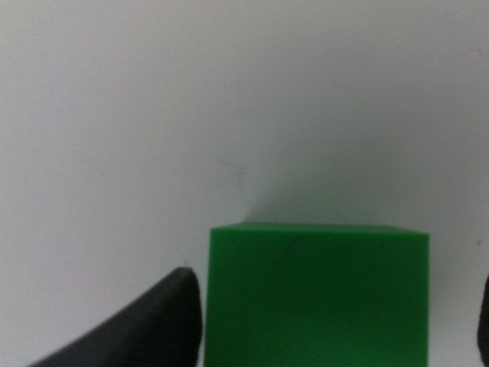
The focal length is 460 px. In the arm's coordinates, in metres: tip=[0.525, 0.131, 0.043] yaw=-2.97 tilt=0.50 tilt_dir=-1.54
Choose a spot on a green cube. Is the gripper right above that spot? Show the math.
Green cube: at (320, 296)
Spot straight below the gripper: (336, 310)
Gap right in the picture ~ -0.006 m
Gap up in the picture ~ 0.006 m
Picture right, in the arm's axes = (cos(yaw), sin(yaw)) = (cos(-2.97), sin(-2.97)) = (-0.985, -0.171)
Picture up, in the arm's axes = (-sin(yaw), cos(yaw)) = (0.171, -0.985)
Move = gap right * picture right + gap up * picture up = -0.006 * (-0.985, -0.171) + 0.006 * (0.171, -0.985) = (0.007, -0.005) m
Goal = tip + move = (0.525, 0.131) + (0.007, -0.005) = (0.532, 0.126) m
Distance to move = sqrt(0.007**2 + (-0.005)**2) = 0.009 m
Lined up (within 0.02 m)? 0.009 < 0.02, so yes
